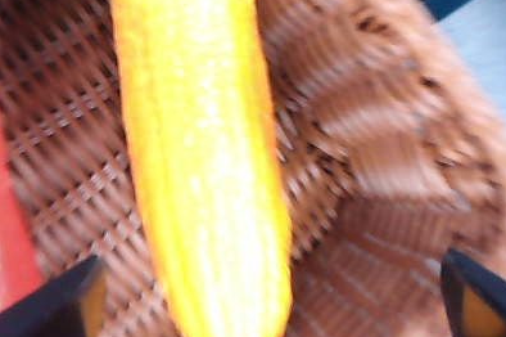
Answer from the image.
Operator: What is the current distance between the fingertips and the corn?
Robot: 53 mm
